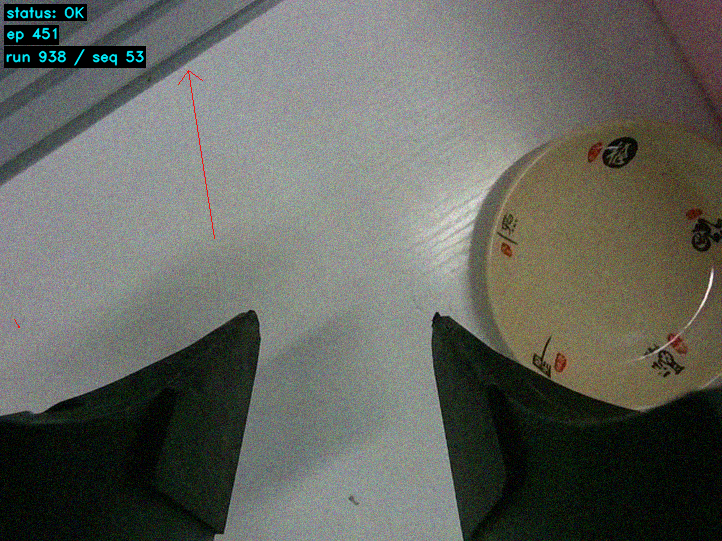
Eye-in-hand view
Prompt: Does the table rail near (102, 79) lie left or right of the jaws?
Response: left

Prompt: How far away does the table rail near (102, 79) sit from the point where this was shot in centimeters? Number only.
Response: 24.2

